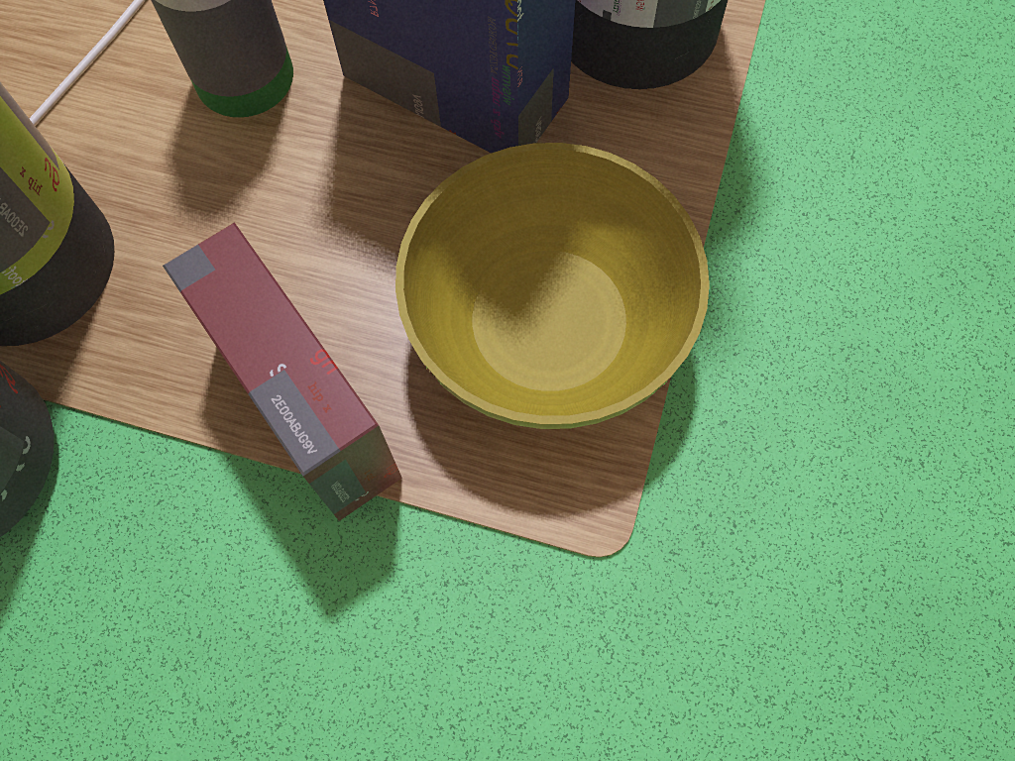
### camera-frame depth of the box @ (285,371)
0.320 m.

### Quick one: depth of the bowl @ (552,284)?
0.398 m.

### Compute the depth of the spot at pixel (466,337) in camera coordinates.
0.387 m.

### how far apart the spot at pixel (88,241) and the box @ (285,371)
0.126 m.

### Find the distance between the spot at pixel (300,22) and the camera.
0.452 m.

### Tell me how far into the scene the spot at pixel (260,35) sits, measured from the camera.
0.399 m.

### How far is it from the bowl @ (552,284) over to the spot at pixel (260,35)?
0.157 m.

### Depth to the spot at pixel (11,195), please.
0.333 m.

